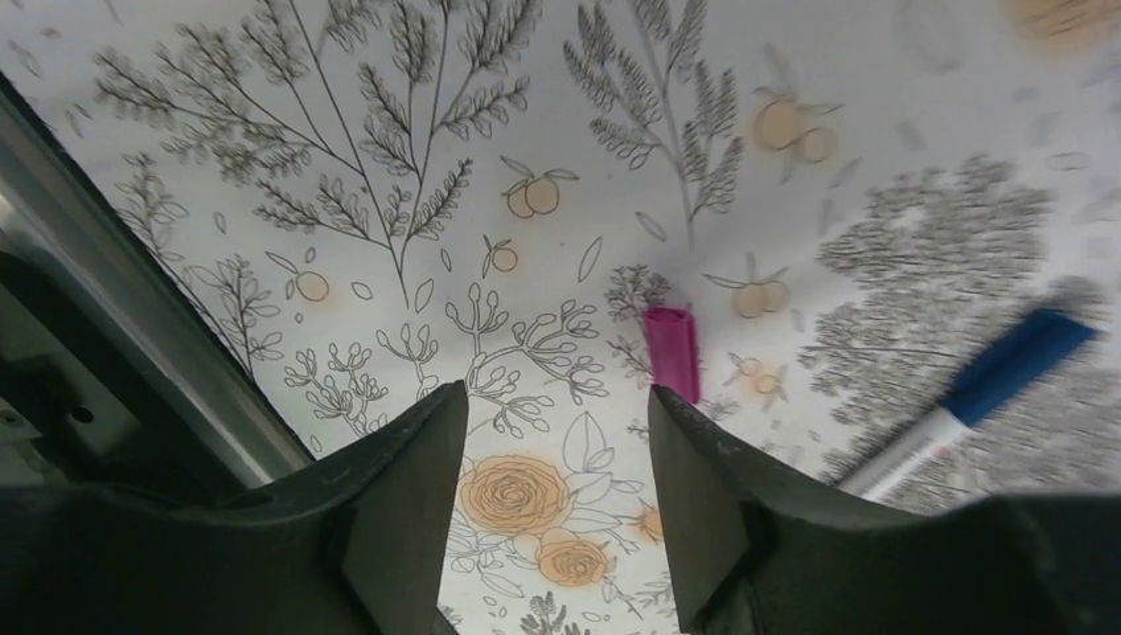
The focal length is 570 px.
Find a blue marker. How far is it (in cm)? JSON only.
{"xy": [985, 390], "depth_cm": 16.5}
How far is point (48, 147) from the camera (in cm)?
14.0
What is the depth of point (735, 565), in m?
0.074
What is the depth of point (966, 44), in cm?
12.8
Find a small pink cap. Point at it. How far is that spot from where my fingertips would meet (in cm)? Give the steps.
Where the fingertips would meet: at (554, 395), depth ~ 14.9 cm
Small pink cap: at (672, 352), depth ~ 16.4 cm
Forward = object depth - fingertip depth = 16.4 - 14.9 = 1.5 cm
Right of the fingertips ~ 3.4 cm
Down from the fingertips ~ -1.0 cm
Distance = sqrt(forward**2 + right**2 + down**2) = sqrt(1.5**2 + 3.4**2 + (-1.0)**2) = 3.8 cm
